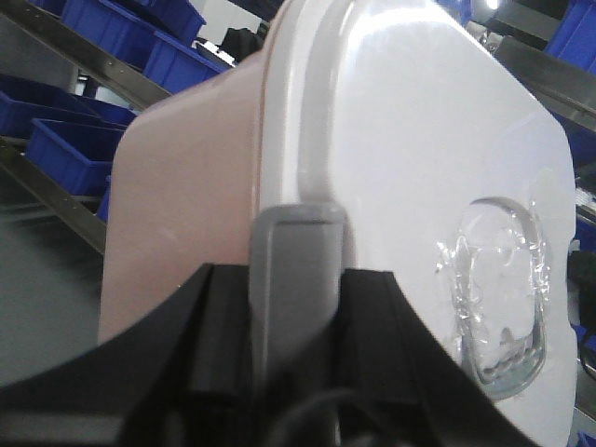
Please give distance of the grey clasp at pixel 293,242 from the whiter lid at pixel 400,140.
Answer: about 6.3 cm
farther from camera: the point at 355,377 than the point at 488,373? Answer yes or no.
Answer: no
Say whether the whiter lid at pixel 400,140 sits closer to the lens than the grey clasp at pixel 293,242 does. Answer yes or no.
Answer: no
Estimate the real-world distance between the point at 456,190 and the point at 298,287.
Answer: about 10.3 cm
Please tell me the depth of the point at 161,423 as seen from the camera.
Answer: about 6.9 cm
